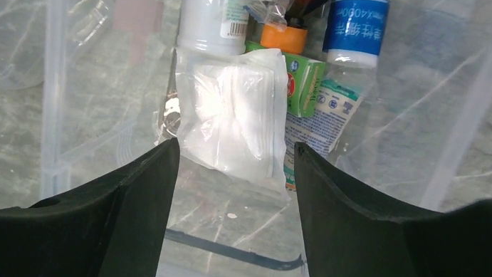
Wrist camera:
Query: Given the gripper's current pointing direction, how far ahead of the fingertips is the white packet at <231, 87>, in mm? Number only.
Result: 50
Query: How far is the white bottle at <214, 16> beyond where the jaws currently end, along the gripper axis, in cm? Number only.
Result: 7.8
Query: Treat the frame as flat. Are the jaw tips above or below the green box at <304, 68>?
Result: Below
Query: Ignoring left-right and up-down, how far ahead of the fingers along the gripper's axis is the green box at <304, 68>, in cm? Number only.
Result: 5.0
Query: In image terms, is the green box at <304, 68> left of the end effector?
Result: No
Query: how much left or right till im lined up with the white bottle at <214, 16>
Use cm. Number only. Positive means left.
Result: 1.3
